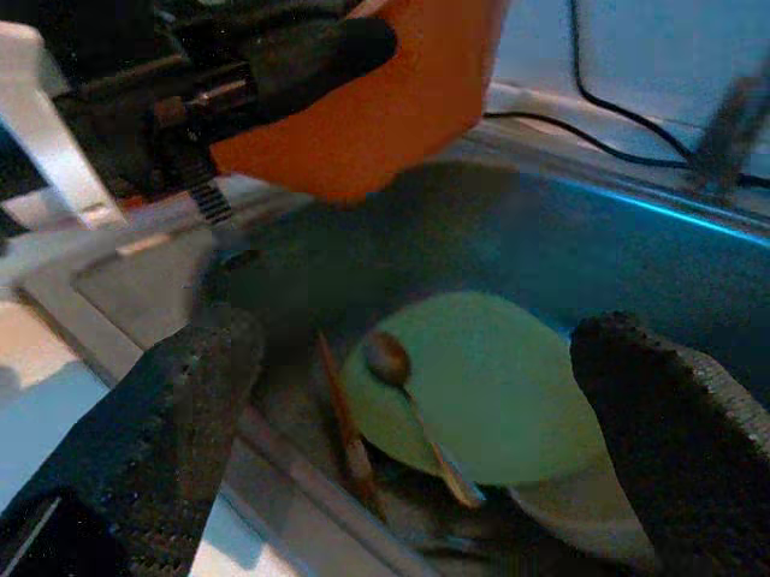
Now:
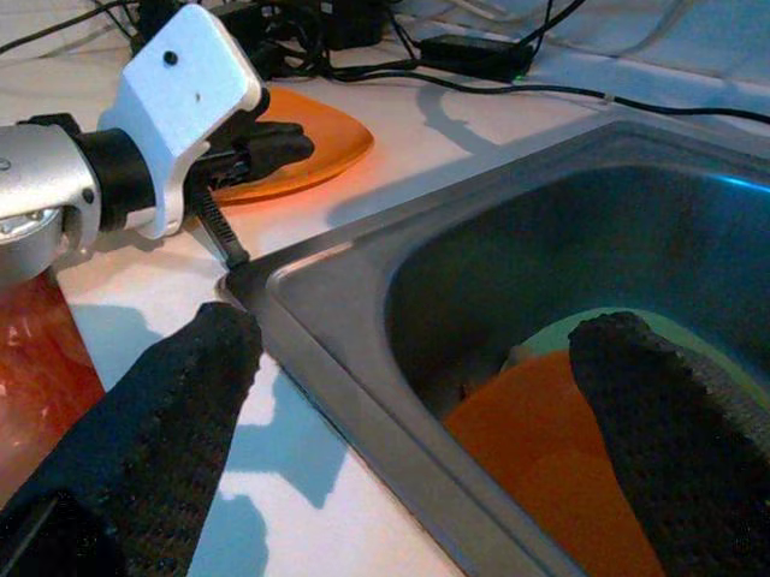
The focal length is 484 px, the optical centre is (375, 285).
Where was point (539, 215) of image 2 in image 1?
[364, 207]
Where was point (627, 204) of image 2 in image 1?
[445, 196]
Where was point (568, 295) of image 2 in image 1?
[404, 281]
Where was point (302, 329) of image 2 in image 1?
[100, 318]
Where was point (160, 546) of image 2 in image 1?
on the gripper
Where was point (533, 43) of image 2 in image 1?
hidden
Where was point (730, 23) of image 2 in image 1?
[519, 41]
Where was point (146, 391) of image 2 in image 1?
on the gripper
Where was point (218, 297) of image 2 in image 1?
[11, 295]
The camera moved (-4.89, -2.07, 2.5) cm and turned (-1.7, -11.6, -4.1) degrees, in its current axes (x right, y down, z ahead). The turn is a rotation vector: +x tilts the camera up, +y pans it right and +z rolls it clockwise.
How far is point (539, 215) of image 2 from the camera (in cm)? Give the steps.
Match in image 1: (364, 207)
Lens distortion: small
Without the rotation = (364, 207) rotated by (1.7, 11.6, 4.1) degrees = (469, 194)
Disparity in x = 469 - 539 = -70 px
Pixels from centre = 469 - 375 = 94 px
Depth = (focal length * move right - pixels from centre * move ahead) / disparity = (484 * (-4.89) - 94 * 2.5) / (-70) = (-2366.76 - 235) / (-70) = -2601.76 / (-70) = 37.2 cm
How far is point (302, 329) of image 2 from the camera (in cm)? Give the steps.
Match in image 1: (100, 318)
Lens distortion: small
Without the rotation = (100, 318) rotated by (1.7, 11.6, 4.1) degrees = (217, 287)
Disparity in x = 217 - 302 = -85 px
Pixels from centre = 217 - 375 = -158 px
Depth = (focal length * move right - pixels from centre * move ahead) / disparity = (484 * (-4.89) - (-158) * 2.5) / (-85) = (-2366.76 - (-395)) / (-85) = -1971.76 / (-85) = 23.2 cm
